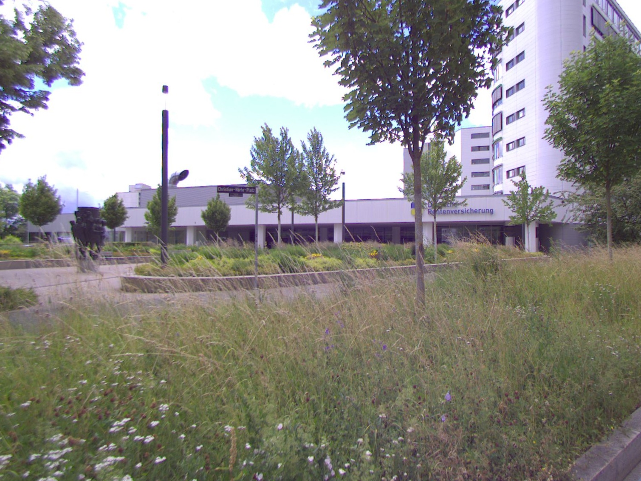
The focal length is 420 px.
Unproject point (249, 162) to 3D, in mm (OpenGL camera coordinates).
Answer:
(-3386, 3647, -20521)

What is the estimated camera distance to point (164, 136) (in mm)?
13806

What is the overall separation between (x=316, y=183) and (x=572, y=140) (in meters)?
13.5

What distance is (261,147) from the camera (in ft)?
65.6

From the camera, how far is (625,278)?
272 inches

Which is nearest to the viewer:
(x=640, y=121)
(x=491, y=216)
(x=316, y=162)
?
(x=640, y=121)

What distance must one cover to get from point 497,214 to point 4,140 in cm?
3806

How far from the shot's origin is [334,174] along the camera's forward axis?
2253cm

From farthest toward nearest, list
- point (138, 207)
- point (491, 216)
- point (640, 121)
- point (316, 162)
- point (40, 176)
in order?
point (138, 207) > point (491, 216) > point (40, 176) > point (316, 162) > point (640, 121)

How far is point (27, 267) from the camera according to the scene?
25.5 meters

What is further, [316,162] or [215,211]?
[215,211]

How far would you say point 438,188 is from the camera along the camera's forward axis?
66.7 feet

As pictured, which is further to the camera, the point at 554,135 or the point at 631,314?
the point at 554,135

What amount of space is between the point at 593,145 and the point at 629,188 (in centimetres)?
892

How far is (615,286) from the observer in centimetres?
678

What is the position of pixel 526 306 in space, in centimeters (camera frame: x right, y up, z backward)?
(326, -100, -654)

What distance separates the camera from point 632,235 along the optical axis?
19.4m

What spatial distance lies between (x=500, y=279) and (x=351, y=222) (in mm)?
39789

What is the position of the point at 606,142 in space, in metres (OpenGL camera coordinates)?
(7.30, 2.39, -10.39)

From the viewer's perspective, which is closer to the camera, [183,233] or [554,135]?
[554,135]

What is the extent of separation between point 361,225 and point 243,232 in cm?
1779

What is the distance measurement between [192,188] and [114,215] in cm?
2616

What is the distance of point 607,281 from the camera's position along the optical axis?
274 inches
